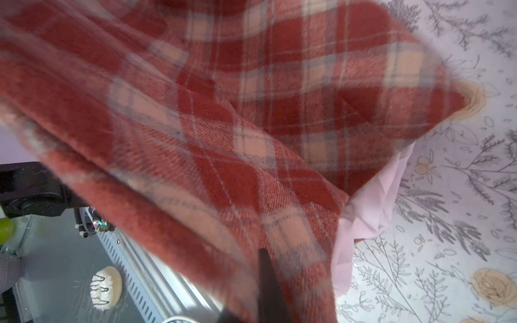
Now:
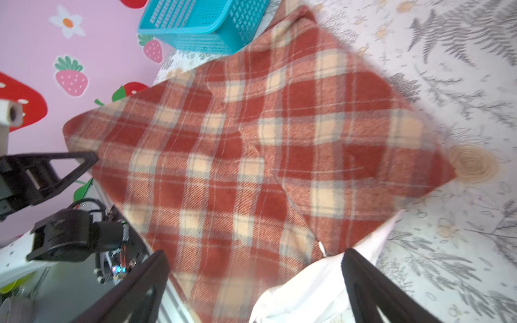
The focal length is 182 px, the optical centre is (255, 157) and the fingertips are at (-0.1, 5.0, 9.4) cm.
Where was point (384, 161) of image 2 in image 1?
[380, 103]
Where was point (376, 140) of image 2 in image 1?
[371, 80]
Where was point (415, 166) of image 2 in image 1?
[413, 105]
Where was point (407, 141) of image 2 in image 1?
[405, 79]
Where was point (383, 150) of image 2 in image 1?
[379, 91]
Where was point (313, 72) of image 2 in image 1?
[300, 7]
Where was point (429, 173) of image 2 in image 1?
[428, 110]
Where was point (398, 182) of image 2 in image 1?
[396, 124]
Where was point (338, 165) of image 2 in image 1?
[329, 113]
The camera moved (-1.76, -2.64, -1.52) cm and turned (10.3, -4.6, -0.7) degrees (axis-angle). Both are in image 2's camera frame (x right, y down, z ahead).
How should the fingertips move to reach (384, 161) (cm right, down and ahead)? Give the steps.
Match in image 1: (380, 103)
Lens distortion: small, but non-square pixels can throw off triangulation
Depth by eye ≈ 20.0 cm
Right of the camera = (x - centre x) × depth / focal length = (384 - 255) × 20.0 / 182 = 14.2 cm
Down from the camera = (y - centre y) × depth / focal length = (161 - 157) × 20.0 / 182 = 0.4 cm
From the fingertips = (right, down, depth) - fingertips = (14.2, 0.4, 20.0) - (-0.1, 5.0, 9.4) = (14.3, -4.6, 10.6) cm
Between the fingers? no
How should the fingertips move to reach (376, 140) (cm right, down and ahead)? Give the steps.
Match in image 1: (371, 80)
Lens distortion: small, but non-square pixels can throw off triangulation
Depth by eye ≈ 21.0 cm
Right of the camera = (x - centre x) × depth / focal length = (376 - 255) × 21.0 / 182 = 14.0 cm
Down from the camera = (y - centre y) × depth / focal length = (140 - 157) × 21.0 / 182 = -2.0 cm
From the fingertips = (right, down, depth) - fingertips = (14.0, -2.0, 21.0) - (-0.1, 5.0, 9.4) = (14.1, -7.0, 11.6) cm
Between the fingers? no
